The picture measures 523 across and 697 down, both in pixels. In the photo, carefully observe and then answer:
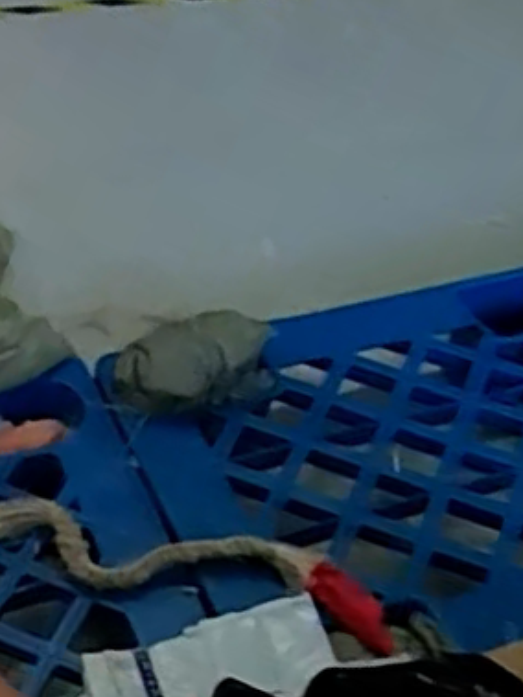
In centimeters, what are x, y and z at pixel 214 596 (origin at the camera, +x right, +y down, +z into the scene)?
(-4.7, 24.5, 104.1)

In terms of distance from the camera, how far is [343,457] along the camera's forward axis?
125.7 cm

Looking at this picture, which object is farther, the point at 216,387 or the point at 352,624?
the point at 216,387

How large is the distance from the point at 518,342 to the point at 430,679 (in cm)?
66.6

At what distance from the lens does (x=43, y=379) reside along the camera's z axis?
1259mm

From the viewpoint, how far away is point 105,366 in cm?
125.9

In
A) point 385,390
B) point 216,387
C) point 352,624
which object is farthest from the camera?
point 385,390

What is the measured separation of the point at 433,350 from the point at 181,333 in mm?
357

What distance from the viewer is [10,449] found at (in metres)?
1.19

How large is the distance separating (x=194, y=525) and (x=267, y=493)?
8.9 cm

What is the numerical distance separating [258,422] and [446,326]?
1.033 ft

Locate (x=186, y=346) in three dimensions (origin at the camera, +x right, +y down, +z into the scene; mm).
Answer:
(-86, -1, 1211)

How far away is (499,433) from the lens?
4.284 feet

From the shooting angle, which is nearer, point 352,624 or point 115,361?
point 352,624

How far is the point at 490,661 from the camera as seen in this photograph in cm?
88.7

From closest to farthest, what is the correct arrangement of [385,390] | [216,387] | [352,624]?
[352,624], [216,387], [385,390]

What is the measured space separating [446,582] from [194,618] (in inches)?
11.44

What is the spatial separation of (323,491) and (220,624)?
9.81 inches

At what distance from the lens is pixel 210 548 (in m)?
1.06

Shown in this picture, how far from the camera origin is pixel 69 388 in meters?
1.25

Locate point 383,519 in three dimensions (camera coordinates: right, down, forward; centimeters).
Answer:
(13.3, 18.8, 116.8)

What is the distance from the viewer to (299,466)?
1.22 meters

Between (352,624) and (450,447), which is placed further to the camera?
(450,447)
